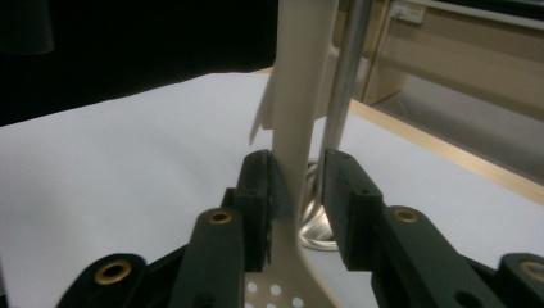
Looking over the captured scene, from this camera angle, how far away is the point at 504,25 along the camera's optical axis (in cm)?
127.4

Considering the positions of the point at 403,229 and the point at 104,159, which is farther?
the point at 104,159

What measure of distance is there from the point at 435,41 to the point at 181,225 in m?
1.697

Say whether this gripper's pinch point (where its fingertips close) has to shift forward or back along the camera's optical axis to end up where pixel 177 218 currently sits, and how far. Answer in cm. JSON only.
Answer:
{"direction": "forward", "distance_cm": 18.4}

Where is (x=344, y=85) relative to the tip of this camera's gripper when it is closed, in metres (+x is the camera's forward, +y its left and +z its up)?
(0.131, -0.055, 0.067)

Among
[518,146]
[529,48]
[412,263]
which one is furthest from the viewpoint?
[518,146]

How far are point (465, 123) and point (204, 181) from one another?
2.196 meters

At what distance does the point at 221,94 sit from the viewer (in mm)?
521

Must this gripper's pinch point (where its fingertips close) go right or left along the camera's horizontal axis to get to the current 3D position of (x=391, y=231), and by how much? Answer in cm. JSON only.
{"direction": "right", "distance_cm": 1.9}

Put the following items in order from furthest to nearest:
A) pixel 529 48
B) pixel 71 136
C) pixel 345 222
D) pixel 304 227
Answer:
pixel 529 48 → pixel 71 136 → pixel 304 227 → pixel 345 222

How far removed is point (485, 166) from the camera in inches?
17.98

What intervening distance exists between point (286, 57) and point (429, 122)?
214.8 centimetres

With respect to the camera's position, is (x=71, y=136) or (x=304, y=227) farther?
(x=71, y=136)

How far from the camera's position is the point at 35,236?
266 mm

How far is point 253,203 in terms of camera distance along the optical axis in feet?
0.252

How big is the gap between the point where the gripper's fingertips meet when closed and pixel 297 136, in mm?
17

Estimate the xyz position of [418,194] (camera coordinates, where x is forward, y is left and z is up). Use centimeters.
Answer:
(35.9, -19.0, -5.2)

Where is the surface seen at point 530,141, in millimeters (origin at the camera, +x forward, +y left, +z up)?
(1851, -1731, 83)

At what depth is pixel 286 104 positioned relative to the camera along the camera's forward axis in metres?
0.096

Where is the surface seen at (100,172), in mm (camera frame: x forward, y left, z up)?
(338, 208, -23)

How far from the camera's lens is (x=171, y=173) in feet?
1.140

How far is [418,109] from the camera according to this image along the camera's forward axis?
6.767 feet

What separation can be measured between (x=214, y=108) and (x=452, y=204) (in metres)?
0.377

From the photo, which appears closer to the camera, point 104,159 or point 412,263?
point 412,263

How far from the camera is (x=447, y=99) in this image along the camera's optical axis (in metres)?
2.240

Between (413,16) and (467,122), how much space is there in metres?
0.950

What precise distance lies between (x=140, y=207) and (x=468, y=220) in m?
0.382
